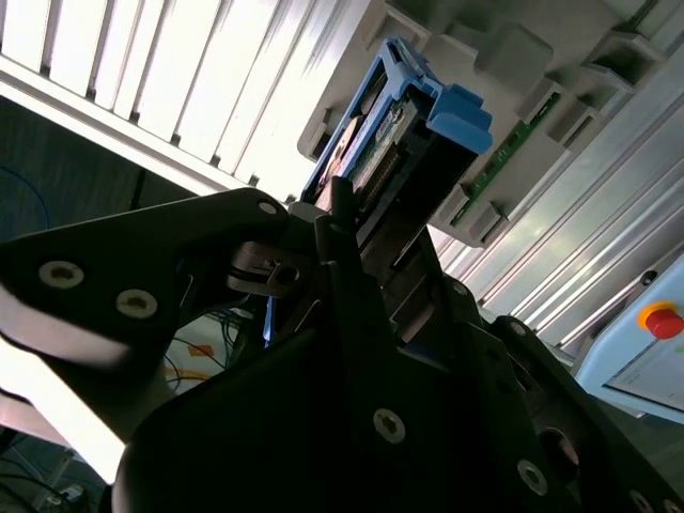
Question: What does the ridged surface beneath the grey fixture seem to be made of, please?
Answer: It seems to be made of metal, probably aluminium.

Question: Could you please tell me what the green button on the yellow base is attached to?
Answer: The button on the yellow base is red, and it's on a light blue box.

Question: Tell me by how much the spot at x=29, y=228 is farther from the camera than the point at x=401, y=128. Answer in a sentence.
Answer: Behind the point at x=401, y=128, at a greater camera distance, sits the spot at x=29, y=228, by 1.262 m.

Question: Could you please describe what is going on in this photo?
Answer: A black gripper is holding a blue and black device with exposed electronic parts above a grey plastic fixture that has a green circuit board in it. The fixture rests on a ridged, silvery metal surface that is brightly lit on one side. To the right there is a light blue box with a red button on a yellow base.

